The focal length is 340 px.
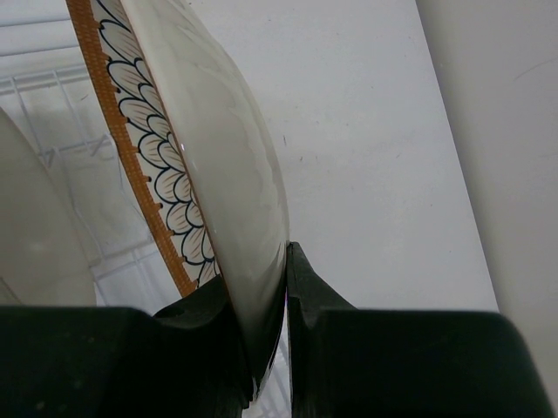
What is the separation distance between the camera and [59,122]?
0.295 meters

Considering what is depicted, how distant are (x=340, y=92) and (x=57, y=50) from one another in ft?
0.968

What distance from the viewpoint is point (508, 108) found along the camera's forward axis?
1.416 feet

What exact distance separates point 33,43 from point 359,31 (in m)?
0.358

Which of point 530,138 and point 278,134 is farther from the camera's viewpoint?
point 530,138

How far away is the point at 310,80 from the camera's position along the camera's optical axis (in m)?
0.404

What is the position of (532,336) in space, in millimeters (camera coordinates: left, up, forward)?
(-344, -183, 474)

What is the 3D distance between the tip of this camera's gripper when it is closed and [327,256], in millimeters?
250

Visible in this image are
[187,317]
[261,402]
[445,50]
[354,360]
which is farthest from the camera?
[445,50]

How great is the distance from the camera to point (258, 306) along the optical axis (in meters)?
0.099

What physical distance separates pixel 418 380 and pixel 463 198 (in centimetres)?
52.2

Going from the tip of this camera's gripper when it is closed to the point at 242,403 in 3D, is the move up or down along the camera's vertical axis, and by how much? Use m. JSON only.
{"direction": "down", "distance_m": 0.037}

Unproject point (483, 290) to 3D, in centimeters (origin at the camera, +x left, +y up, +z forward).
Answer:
(-28.5, -12.2, 49.1)

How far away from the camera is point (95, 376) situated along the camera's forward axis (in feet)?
0.101

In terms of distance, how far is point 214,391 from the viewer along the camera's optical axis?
67 mm

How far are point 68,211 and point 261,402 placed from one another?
0.847ft

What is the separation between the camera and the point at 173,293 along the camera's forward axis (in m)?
0.319

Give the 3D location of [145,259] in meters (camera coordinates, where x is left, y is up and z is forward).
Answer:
(0.130, -0.048, 0.312)

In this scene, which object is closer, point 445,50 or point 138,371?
point 138,371

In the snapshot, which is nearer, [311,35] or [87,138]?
[87,138]

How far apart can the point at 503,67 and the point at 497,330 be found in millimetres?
502

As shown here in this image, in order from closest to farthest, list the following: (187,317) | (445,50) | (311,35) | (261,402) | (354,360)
(354,360) < (187,317) < (261,402) < (311,35) < (445,50)

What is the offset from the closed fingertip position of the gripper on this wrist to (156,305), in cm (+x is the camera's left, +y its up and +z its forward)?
(11.4, -7.2, 16.3)

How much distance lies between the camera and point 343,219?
0.404 metres

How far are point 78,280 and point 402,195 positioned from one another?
36.8 cm

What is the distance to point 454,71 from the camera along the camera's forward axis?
48.4 cm

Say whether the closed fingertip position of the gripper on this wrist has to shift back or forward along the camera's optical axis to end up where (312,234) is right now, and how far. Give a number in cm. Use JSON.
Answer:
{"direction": "forward", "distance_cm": 23.6}
